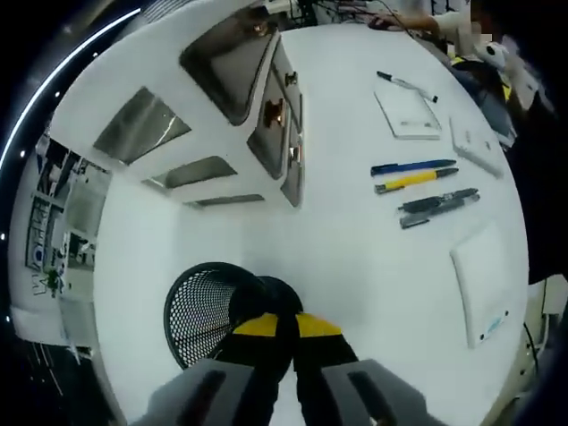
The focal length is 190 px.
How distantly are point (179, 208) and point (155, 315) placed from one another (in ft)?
0.702

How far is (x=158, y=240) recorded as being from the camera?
30.4cm

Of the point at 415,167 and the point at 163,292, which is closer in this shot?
the point at 415,167

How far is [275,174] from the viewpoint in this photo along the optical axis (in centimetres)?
15.8

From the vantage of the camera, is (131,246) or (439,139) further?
(131,246)

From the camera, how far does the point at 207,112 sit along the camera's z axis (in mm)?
78

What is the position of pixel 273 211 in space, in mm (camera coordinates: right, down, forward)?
(-14, -2, 243)

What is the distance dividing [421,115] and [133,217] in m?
0.632

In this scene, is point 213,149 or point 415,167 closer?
point 213,149

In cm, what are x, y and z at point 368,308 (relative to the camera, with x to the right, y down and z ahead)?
(9.3, 10.3, 17.3)

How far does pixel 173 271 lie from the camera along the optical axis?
0.270 meters

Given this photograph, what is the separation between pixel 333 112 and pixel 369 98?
0.075m

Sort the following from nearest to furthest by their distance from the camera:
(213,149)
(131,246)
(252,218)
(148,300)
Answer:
(213,149) < (252,218) < (148,300) < (131,246)

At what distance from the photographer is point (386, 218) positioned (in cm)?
19.6

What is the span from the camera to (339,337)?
78 millimetres

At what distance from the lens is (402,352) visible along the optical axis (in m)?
0.140

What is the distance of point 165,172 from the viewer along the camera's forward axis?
0.140 metres

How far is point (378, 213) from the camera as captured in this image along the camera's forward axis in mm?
201

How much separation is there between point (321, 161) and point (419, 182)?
133 mm

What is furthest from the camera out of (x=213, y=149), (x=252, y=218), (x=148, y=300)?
(x=148, y=300)

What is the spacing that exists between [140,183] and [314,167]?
0.214 metres

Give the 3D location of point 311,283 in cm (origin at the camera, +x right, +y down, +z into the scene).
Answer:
(3.1, 7.9, 20.1)

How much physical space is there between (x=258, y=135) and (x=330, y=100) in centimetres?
22.8
